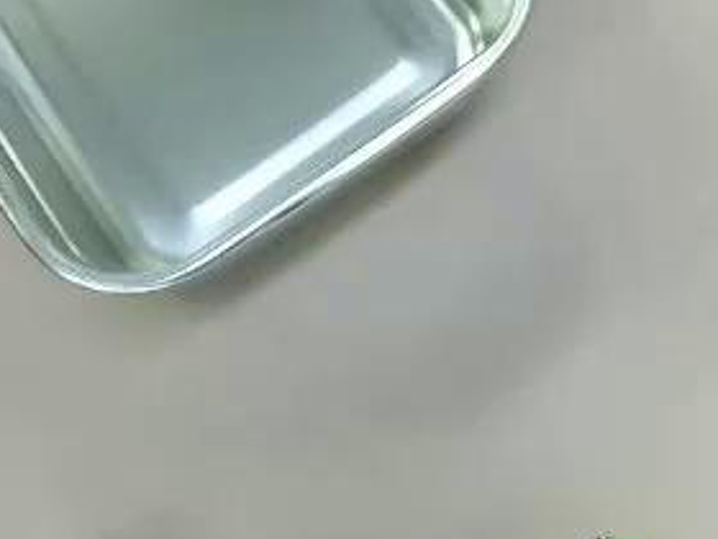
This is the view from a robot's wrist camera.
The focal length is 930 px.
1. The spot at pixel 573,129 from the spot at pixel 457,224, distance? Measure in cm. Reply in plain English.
The distance of the spot at pixel 573,129 from the spot at pixel 457,224 is about 4.1 cm.
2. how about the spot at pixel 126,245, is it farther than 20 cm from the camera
yes
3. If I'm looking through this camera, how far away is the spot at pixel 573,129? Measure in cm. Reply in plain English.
The spot at pixel 573,129 appears at a camera distance of 24.2 cm.
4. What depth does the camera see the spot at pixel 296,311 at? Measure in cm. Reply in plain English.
The camera sees the spot at pixel 296,311 at a depth of 23.8 cm.
